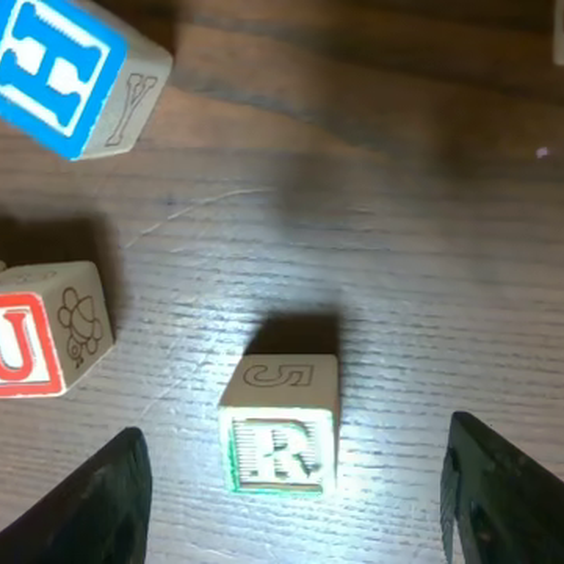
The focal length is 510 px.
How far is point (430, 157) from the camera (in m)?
0.135
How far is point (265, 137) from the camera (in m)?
0.139
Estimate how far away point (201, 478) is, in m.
0.177
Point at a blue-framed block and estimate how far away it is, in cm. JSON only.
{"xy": [82, 46], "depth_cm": 10.9}
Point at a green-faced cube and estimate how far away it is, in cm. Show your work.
Position in the image: (281, 394)
Edge pixels: (279, 356), (279, 492)
Apparent span = 492 - 356 = 136 px
True span: about 3.8 cm
Depth = focal length * true span / apparent span = 510 * 3.8 / 136 = 14.2 cm
